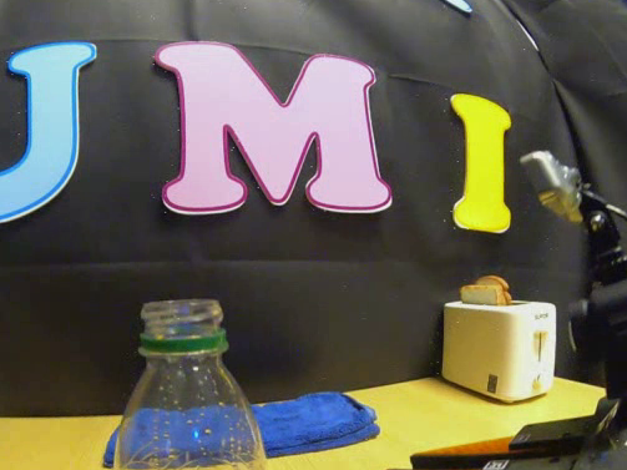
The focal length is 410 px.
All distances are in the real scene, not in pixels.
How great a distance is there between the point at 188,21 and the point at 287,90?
0.638 ft

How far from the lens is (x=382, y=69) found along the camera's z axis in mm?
640

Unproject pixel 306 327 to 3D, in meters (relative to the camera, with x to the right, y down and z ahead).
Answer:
(-0.008, 0.148, 0.563)

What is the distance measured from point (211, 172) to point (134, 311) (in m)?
0.228

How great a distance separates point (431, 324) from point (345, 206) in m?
0.279

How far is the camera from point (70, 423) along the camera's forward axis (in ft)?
1.341

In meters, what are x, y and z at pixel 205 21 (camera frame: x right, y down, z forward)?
(-0.124, -0.387, 0.533)

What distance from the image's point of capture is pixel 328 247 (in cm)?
57.4

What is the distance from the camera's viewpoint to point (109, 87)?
45.8 centimetres

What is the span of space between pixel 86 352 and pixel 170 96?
41.1 centimetres

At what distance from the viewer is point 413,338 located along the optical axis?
0.647 meters

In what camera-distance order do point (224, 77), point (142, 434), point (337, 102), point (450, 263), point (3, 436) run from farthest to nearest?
point (450, 263) → point (337, 102) → point (224, 77) → point (3, 436) → point (142, 434)

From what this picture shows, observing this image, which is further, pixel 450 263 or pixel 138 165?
pixel 450 263

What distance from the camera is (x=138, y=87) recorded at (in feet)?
1.556

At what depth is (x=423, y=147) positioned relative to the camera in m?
0.651

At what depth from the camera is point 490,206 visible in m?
0.701

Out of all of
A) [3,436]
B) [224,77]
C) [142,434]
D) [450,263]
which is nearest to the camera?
[142,434]

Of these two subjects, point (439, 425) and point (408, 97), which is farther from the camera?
point (408, 97)

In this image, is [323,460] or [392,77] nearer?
[323,460]

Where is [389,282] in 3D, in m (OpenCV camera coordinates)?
(0.122, 0.078, 0.623)

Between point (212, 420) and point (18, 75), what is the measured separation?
0.565 meters

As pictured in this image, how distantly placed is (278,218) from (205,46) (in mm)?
308

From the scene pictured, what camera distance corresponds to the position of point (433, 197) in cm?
65.4
